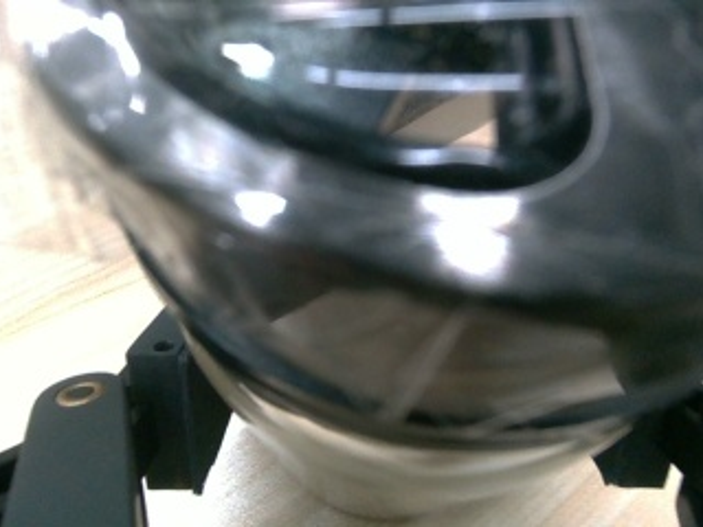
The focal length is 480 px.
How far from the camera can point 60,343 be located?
151 millimetres

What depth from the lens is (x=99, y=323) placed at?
15.5 centimetres

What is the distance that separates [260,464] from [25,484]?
0.076 meters

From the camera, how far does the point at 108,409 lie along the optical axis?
0.200 ft

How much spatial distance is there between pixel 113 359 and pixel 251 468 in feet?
0.202

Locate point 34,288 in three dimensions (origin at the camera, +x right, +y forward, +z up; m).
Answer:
(-0.110, 0.162, -0.009)

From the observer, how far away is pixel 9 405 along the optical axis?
0.140 metres

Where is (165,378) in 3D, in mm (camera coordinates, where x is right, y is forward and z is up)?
(-27, 70, -17)

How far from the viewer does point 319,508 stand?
4.35 inches

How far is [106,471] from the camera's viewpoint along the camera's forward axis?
0.053 m

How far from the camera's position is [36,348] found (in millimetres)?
150

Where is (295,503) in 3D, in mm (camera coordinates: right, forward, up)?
(-13, 111, -57)

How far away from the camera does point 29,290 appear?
6.34 inches

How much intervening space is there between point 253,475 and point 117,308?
0.078m

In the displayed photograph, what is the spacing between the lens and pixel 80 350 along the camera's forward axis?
15.0cm
